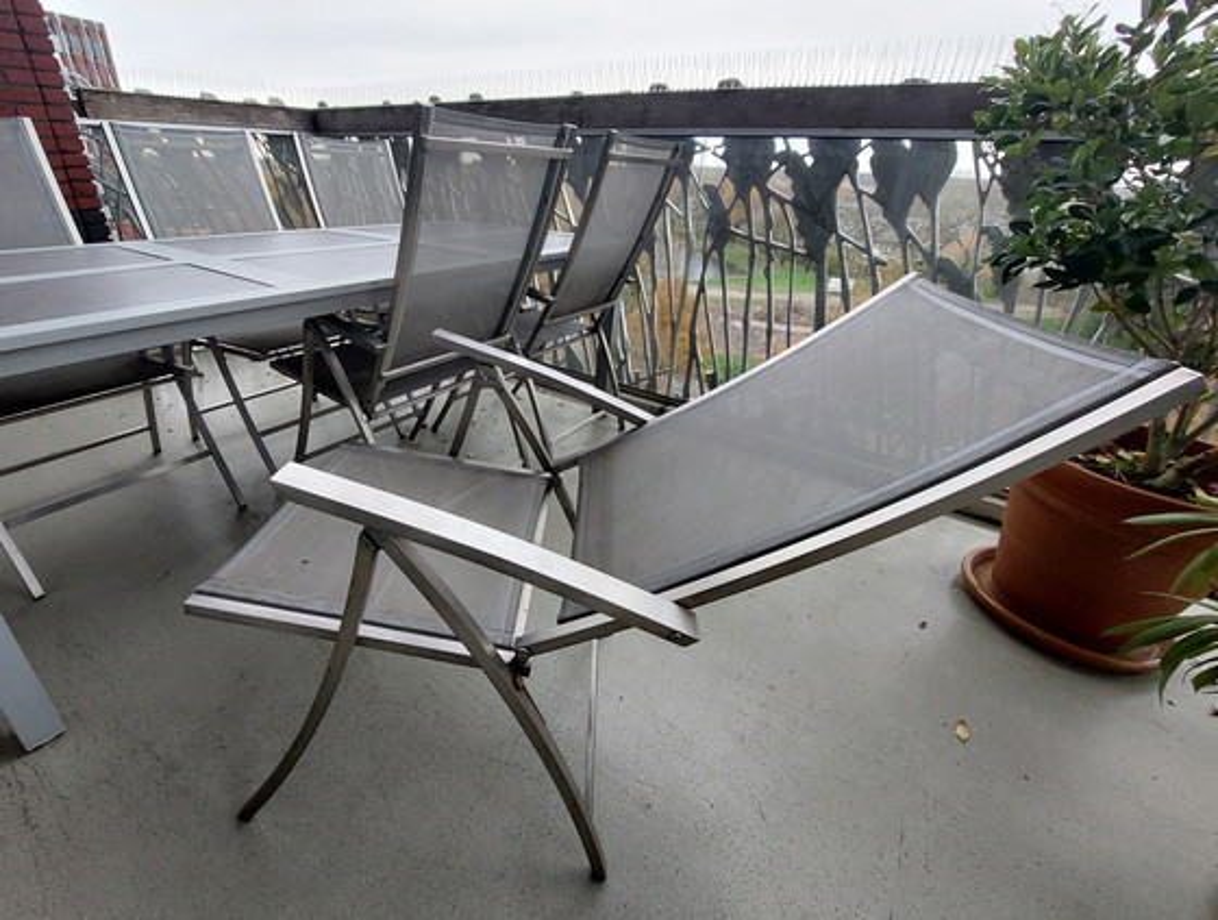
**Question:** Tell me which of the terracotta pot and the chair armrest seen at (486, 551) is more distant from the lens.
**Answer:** the terracotta pot

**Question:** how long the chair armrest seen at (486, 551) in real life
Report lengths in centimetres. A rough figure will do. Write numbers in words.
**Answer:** forty-three centimetres

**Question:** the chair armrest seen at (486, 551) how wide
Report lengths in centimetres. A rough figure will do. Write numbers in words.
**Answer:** four centimetres

